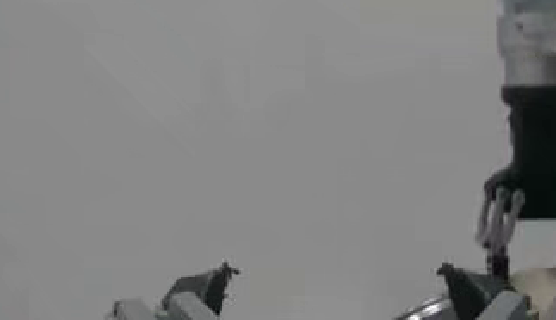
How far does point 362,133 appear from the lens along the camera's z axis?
717 mm

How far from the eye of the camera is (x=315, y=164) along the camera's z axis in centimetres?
71.9

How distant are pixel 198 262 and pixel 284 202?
133 mm

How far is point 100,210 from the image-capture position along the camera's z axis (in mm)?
719

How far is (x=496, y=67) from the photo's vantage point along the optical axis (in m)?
0.717

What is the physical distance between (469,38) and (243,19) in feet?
0.950

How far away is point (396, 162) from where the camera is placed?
719 millimetres

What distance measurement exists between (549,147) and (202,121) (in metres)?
0.426

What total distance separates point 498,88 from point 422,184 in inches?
6.28

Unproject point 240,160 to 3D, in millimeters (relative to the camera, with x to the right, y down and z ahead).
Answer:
(-46, 1, 718)

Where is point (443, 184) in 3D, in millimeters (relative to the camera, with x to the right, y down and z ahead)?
(214, 32, 721)

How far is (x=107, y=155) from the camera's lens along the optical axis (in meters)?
0.715

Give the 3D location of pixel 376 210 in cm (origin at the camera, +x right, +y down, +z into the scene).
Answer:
(12.7, 6.5, 72.2)

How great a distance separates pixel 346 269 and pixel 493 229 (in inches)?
12.73

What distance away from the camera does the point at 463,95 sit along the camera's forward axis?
717 millimetres

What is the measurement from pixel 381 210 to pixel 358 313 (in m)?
0.137

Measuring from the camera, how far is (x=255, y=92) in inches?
28.05

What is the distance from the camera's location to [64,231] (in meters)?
0.721
